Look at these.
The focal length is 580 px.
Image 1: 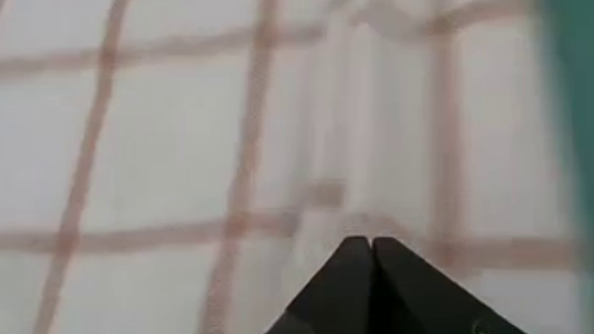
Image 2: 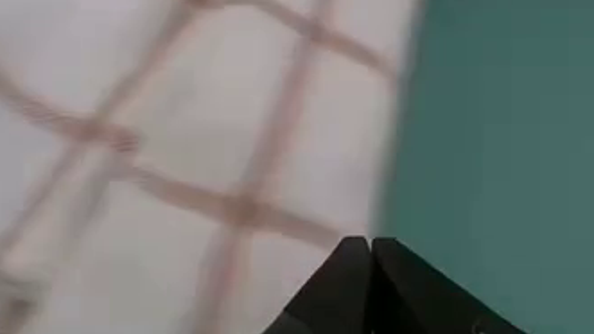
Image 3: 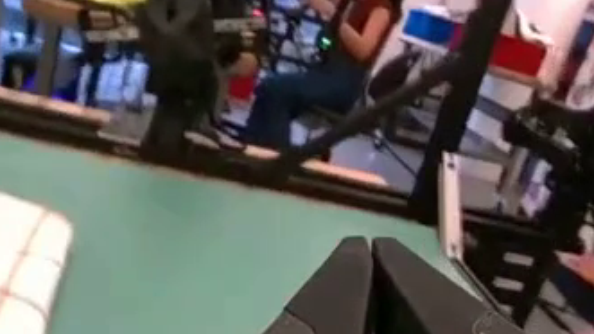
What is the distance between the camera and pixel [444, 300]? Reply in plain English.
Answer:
Looks like 7.7 centimetres.
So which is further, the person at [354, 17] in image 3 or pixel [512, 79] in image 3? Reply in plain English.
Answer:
That would be pixel [512, 79] in image 3.
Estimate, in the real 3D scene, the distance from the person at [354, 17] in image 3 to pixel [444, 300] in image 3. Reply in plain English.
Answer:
It's about 234.4 centimetres.
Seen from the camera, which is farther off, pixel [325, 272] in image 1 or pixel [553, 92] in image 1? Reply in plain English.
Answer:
The more distant is pixel [553, 92] in image 1.
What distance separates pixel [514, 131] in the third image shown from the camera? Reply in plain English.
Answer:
The camera is 102.7 centimetres from pixel [514, 131] in the third image shown.
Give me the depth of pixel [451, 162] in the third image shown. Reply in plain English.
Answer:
That's 82.0 centimetres.
